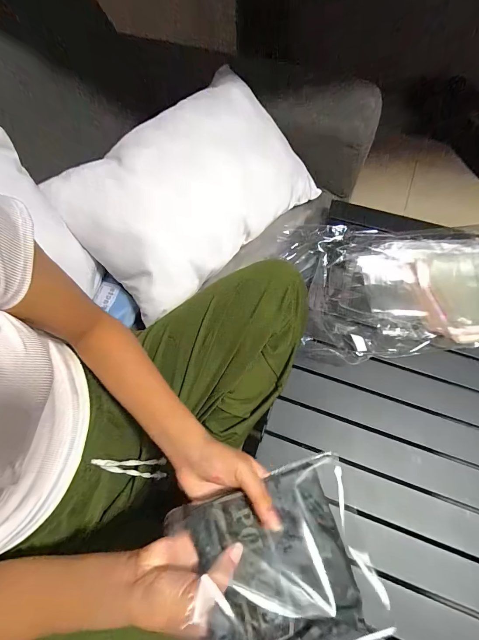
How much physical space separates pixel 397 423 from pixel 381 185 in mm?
1555

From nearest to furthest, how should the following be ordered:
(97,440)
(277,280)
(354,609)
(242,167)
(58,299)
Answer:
(354,609), (58,299), (97,440), (277,280), (242,167)

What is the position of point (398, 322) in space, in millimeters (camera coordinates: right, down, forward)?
(278, 4, 530)

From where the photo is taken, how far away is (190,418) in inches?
13.07

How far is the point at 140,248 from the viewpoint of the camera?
0.475 metres

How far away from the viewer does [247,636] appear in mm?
231

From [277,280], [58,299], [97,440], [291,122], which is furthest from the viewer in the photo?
[291,122]

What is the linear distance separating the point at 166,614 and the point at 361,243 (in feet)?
1.960

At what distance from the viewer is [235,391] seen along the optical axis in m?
0.462

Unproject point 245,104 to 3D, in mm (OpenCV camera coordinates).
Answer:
(12, -408, 578)

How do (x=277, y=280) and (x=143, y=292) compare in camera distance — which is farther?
(x=143, y=292)

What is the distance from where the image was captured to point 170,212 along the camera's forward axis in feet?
1.654

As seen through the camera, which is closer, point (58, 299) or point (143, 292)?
point (58, 299)

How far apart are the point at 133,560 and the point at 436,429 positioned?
452 mm

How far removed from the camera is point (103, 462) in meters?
0.364

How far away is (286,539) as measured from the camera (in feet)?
0.904

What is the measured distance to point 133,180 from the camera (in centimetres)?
48.5

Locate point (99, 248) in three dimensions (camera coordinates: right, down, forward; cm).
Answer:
(-23.5, -11.9, 51.1)

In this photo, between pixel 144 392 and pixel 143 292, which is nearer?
pixel 144 392

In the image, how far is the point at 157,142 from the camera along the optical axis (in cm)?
50.7

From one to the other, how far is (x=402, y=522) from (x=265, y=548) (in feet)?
0.838

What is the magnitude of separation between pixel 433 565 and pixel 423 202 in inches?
68.84

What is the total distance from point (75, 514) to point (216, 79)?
760 millimetres
